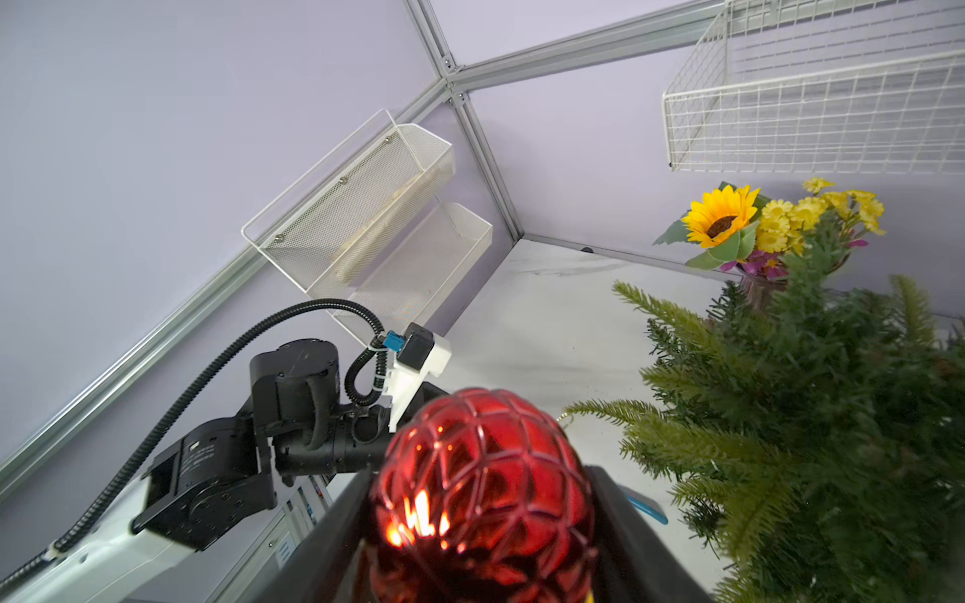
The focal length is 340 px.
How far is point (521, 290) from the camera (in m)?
0.798
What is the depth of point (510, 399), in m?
0.084
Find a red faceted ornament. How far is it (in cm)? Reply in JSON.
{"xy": [480, 495], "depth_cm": 7.0}
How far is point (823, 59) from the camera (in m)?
0.362
